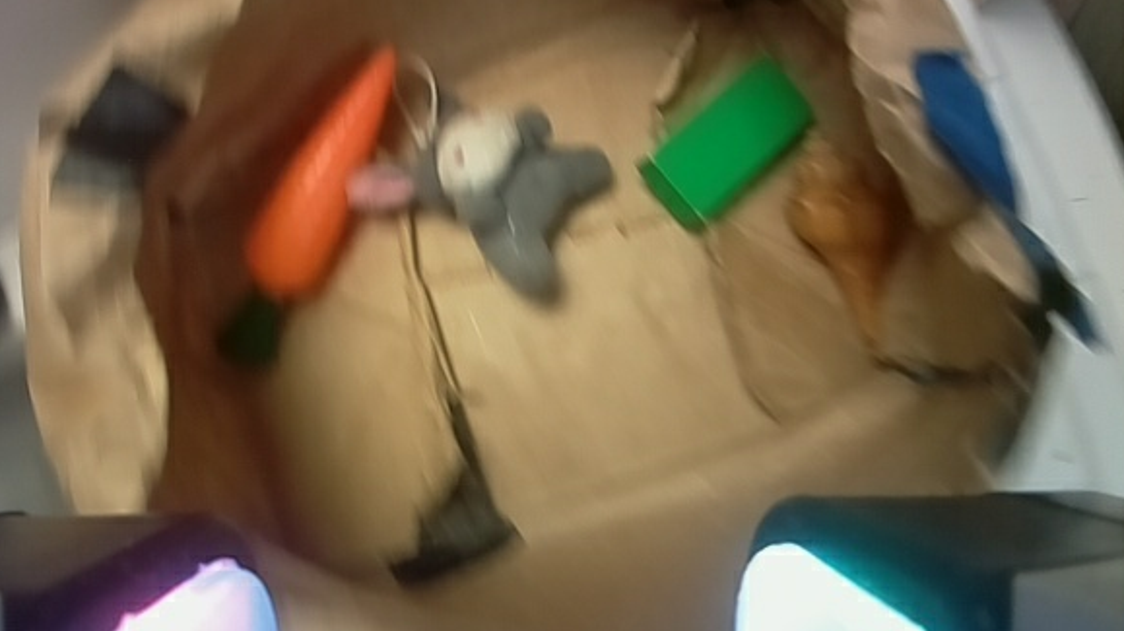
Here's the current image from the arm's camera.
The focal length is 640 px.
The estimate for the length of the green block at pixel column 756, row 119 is sixty-three millimetres.
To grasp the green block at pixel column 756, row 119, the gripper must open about twenty-nine millimetres.
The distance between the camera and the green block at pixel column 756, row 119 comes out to two hundred twenty-two millimetres.
